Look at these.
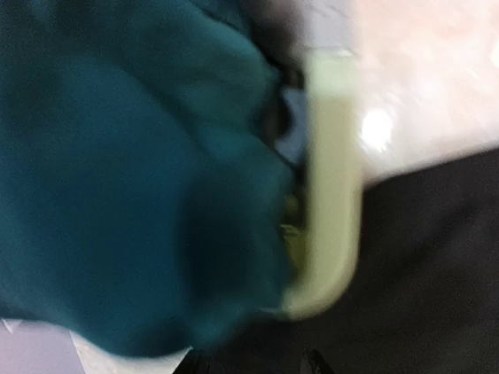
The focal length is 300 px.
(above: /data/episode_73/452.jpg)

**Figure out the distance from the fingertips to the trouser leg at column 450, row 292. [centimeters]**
11.3

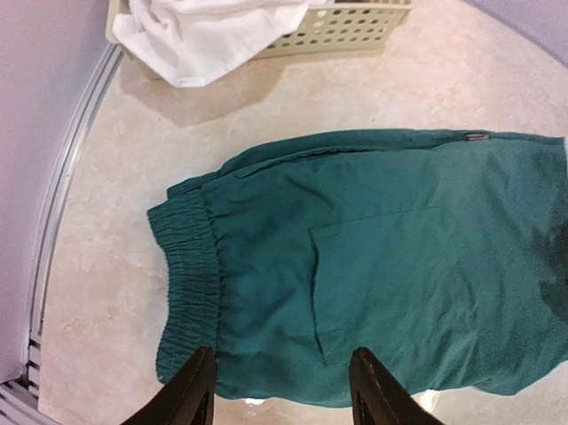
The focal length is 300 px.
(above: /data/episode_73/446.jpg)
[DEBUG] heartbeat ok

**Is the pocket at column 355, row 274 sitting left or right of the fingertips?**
right

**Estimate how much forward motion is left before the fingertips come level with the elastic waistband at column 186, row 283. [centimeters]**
12.8

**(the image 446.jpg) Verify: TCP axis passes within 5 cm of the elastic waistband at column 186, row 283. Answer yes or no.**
No.

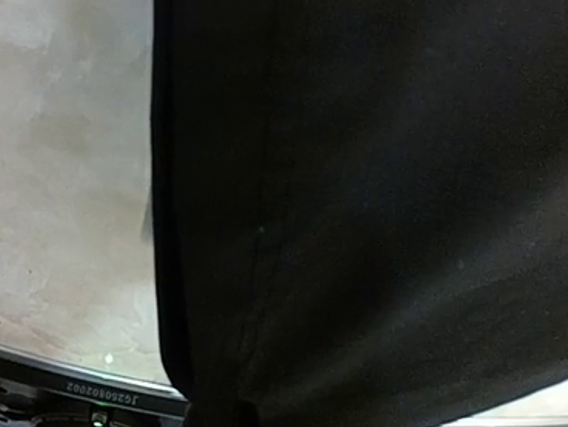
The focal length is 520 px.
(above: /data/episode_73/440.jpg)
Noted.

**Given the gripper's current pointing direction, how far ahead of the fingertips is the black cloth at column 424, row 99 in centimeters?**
6.1

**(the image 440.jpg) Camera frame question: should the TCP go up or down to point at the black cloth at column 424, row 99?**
up

